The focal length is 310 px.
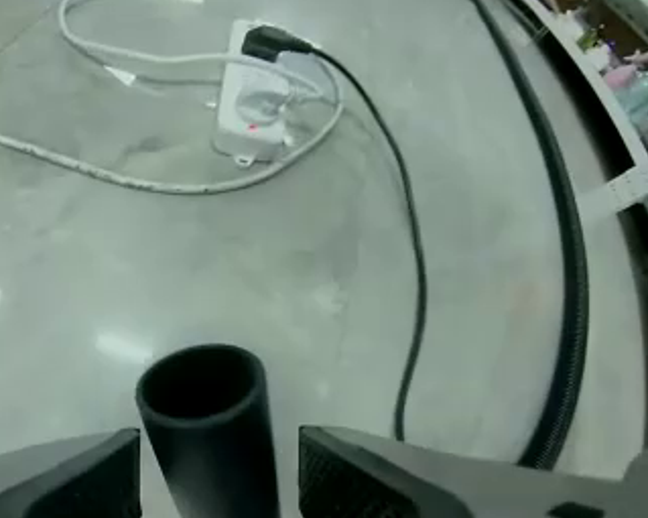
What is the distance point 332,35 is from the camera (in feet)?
1.37

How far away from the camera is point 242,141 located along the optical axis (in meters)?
0.25

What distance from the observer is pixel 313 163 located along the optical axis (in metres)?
0.30

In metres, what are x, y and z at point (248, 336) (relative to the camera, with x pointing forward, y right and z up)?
(0.212, -0.052, -0.056)

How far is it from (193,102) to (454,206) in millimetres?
314

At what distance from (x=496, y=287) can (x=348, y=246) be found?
0.705 ft

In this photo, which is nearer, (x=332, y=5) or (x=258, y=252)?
(x=258, y=252)

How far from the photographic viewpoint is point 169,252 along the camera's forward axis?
0.20 metres

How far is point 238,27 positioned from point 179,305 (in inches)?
11.99

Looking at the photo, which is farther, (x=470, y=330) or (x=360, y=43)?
(x=360, y=43)

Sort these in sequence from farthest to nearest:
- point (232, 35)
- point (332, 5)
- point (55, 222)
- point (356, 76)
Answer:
point (332, 5) > point (356, 76) > point (232, 35) > point (55, 222)

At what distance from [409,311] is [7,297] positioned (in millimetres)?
331

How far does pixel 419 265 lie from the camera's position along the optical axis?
0.32 meters

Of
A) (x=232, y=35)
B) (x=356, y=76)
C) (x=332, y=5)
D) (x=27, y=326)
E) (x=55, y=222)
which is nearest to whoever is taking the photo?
(x=27, y=326)

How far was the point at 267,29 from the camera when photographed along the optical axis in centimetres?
26.5

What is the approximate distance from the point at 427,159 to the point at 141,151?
13.00 inches

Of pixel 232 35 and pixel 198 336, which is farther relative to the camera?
pixel 232 35

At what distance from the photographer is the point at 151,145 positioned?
0.23 m

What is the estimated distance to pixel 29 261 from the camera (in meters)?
0.15

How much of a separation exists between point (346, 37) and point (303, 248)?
1.236 ft

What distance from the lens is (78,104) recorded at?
205 millimetres

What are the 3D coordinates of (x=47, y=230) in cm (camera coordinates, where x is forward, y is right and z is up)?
(16.3, -19.6, 2.5)

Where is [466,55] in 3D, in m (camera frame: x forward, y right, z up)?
(0.660, 0.350, 0.457)
